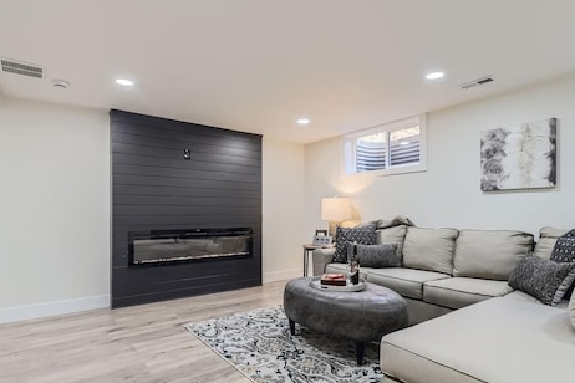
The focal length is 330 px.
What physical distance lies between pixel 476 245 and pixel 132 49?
3.46 meters

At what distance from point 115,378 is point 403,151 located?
4.02m

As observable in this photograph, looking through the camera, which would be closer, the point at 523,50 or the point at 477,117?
the point at 523,50

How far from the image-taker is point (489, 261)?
308 centimetres

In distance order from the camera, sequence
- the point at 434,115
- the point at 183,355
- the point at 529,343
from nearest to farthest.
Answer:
1. the point at 529,343
2. the point at 183,355
3. the point at 434,115

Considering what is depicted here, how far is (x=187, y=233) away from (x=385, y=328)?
300 centimetres

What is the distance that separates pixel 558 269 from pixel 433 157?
204cm

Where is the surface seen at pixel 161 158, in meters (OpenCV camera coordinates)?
(-1.62, -0.41, 4.32)

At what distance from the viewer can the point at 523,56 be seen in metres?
2.70

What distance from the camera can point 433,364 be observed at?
4.63ft

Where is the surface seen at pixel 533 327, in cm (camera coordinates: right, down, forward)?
(133, 74, 175)

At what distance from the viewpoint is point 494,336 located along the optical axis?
1.64m

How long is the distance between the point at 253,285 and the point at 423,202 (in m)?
2.71

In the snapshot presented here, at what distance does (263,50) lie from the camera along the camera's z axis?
259 cm

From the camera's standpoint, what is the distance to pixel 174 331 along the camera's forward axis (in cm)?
308

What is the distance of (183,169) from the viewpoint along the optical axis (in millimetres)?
4502

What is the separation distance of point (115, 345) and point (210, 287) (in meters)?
1.86

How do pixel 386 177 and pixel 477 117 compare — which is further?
pixel 386 177

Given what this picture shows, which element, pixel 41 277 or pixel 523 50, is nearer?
pixel 523 50

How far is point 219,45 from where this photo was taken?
2513mm

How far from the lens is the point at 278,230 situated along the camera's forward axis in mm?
5536

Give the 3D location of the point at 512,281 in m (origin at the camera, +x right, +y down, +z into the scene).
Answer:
(1.84, 0.75, 2.68)

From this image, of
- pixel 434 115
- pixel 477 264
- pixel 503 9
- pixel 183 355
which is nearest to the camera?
pixel 503 9
